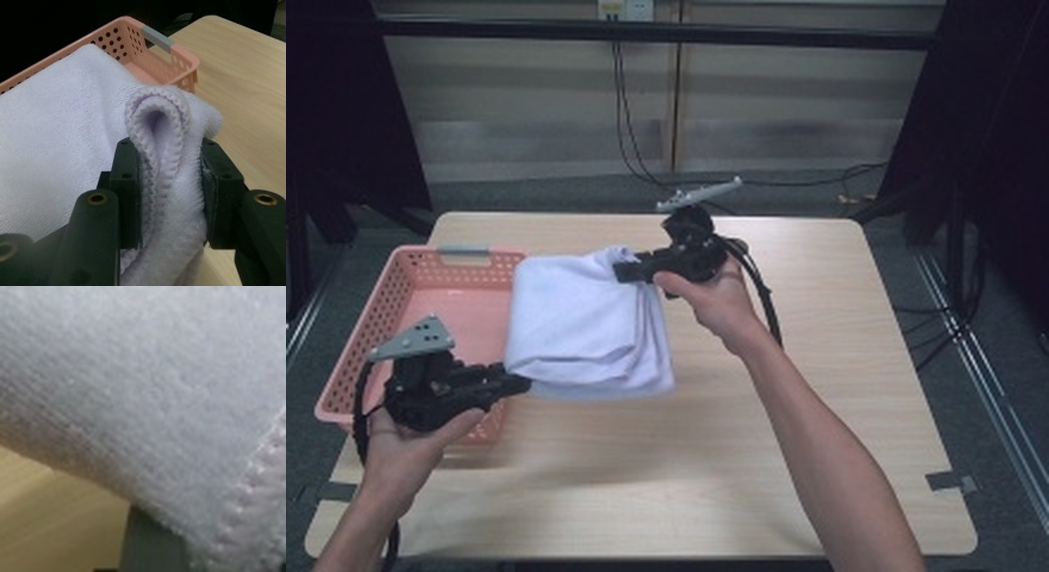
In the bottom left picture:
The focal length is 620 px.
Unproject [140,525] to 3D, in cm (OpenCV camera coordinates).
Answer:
(0.0, 1.5, 9.2)

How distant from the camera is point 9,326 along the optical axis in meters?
0.09

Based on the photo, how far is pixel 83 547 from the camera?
301 mm

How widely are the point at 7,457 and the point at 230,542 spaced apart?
0.27m

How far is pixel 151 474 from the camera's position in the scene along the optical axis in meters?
0.09

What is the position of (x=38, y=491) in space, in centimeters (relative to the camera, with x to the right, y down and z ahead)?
(-5.4, 3.3, 32.3)

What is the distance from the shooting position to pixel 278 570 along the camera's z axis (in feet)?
0.29

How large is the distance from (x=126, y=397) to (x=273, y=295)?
0.091ft

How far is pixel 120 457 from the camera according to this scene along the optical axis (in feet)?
0.30

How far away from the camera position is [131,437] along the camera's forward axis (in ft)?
0.29

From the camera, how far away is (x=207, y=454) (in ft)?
0.29

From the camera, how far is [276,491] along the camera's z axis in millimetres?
85

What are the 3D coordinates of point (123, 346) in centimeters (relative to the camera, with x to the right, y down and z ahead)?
(-0.3, -1.1, 9.0)

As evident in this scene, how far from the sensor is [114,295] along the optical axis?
0.303 ft

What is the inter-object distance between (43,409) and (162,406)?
0.057 ft

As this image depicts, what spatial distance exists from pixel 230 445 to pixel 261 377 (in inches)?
0.43

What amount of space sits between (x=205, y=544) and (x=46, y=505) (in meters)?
0.24
